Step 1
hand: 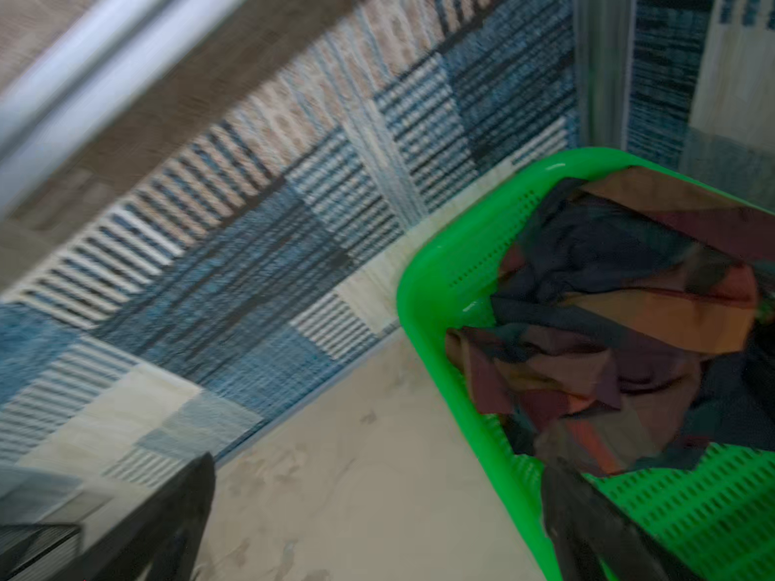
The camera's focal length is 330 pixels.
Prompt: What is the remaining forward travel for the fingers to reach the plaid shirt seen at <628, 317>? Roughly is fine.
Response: about 170 millimeters

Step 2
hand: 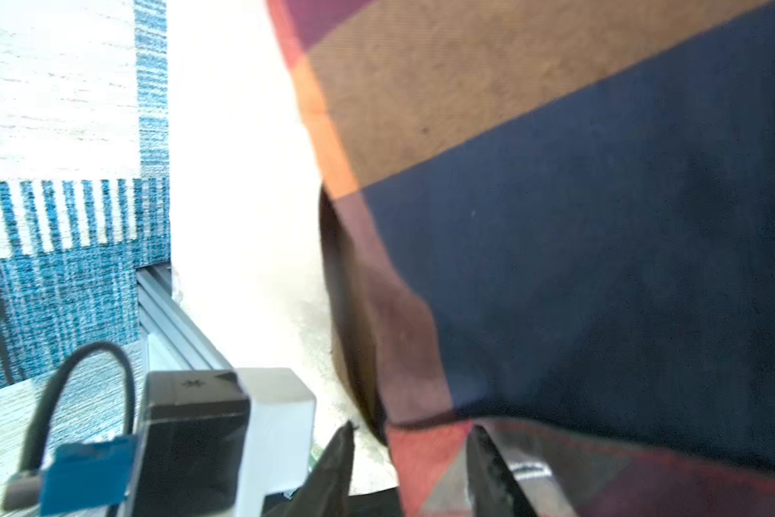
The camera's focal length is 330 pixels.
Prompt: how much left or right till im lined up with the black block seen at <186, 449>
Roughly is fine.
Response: left 58 millimeters

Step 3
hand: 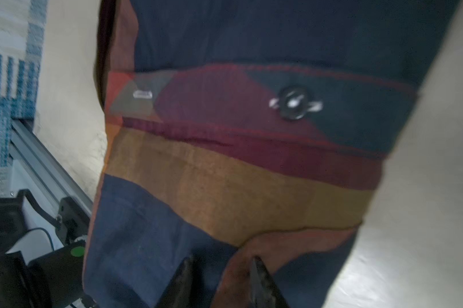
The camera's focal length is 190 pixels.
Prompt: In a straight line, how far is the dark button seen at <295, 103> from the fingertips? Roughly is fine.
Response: about 81 millimeters

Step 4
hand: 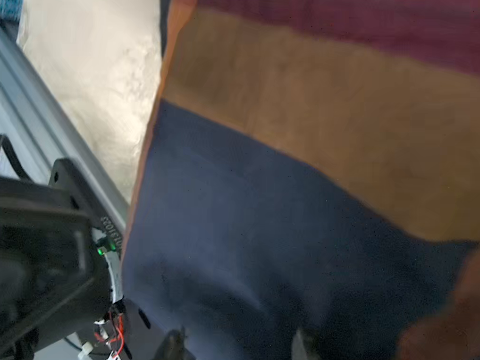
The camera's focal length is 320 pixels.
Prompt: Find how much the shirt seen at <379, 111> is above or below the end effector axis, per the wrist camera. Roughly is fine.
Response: up 65 millimeters

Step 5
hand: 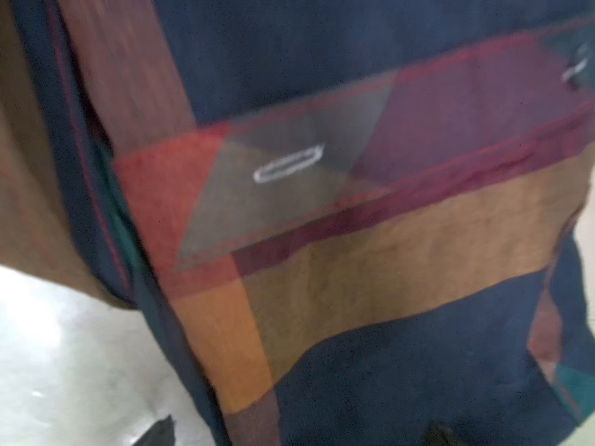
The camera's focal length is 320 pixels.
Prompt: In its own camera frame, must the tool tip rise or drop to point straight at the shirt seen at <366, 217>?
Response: up

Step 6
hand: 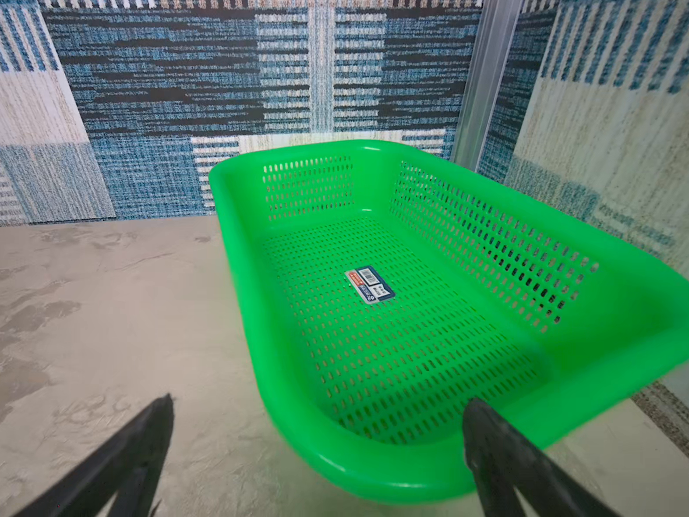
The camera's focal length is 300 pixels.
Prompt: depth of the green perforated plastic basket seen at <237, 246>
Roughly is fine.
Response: about 204 millimeters

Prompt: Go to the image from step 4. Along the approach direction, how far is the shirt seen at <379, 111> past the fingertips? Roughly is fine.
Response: about 12 millimeters

